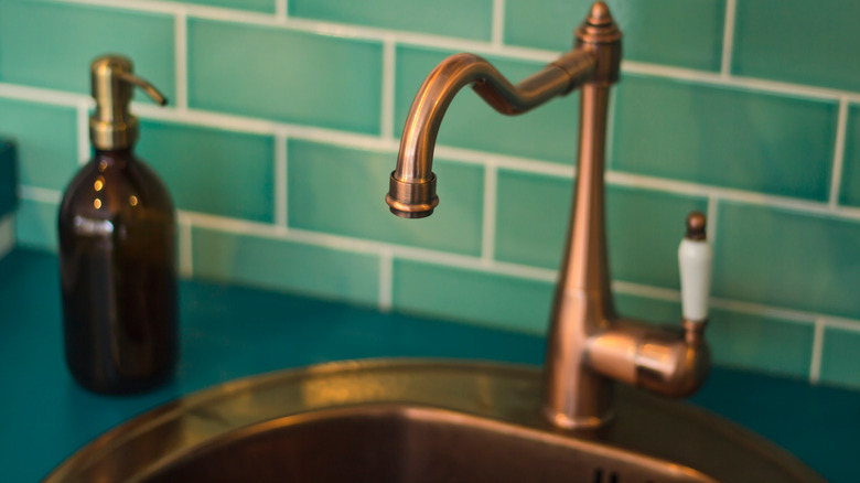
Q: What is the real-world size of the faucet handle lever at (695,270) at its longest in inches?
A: 2.6 inches
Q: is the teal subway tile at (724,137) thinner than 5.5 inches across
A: yep
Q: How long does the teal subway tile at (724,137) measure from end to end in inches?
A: 5.6 inches
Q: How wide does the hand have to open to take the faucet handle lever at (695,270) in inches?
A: 0.7 inches
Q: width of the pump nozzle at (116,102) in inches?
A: 1.8 inches
